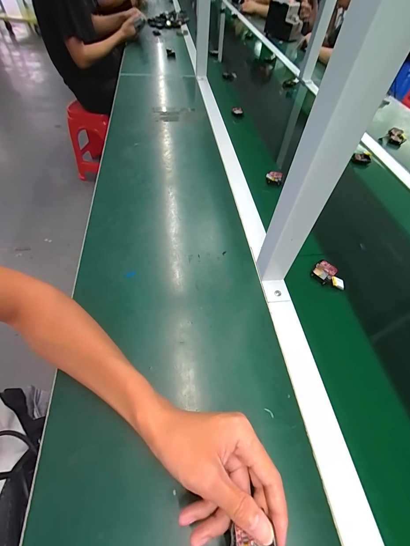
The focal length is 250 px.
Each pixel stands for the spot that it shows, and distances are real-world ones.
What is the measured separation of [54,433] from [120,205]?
15.77 inches

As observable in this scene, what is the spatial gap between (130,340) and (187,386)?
0.10 metres

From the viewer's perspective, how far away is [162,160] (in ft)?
2.02

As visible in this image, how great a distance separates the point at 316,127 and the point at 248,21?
7.643ft

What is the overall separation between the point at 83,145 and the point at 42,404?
61.94 inches

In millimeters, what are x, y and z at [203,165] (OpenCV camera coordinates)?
(-4, -266, 613)

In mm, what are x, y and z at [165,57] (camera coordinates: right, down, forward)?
(-173, -958, 1101)

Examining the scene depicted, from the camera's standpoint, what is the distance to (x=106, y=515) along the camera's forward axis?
251 millimetres

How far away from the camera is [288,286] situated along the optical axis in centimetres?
41.4

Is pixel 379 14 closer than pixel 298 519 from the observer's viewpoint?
Yes

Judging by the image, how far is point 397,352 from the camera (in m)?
0.74

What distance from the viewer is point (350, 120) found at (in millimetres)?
219

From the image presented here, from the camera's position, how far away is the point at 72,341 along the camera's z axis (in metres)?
0.28

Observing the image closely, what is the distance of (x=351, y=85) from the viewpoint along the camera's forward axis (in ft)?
0.65

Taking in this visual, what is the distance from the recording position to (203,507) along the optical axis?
0.732ft

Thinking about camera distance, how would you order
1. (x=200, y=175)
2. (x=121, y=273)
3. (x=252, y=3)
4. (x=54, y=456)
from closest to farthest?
1. (x=54, y=456)
2. (x=121, y=273)
3. (x=200, y=175)
4. (x=252, y=3)

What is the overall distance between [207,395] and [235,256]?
0.24 metres

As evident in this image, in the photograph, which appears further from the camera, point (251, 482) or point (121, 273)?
point (121, 273)

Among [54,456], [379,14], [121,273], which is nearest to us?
[379,14]

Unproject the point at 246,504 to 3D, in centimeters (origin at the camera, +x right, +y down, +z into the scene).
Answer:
(3.4, 19.3, 20.7)

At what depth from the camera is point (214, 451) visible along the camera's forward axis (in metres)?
0.22

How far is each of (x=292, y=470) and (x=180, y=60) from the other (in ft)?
5.00

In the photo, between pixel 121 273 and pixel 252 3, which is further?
pixel 252 3
